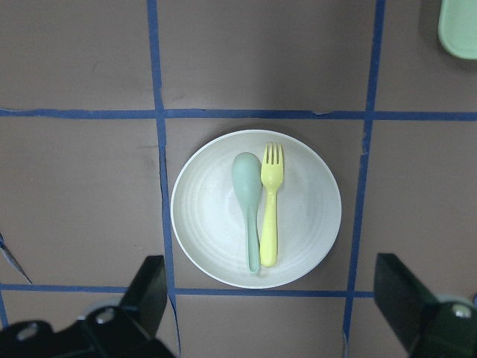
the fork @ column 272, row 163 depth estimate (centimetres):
40
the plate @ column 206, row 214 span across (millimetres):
196
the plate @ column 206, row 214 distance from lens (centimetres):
43
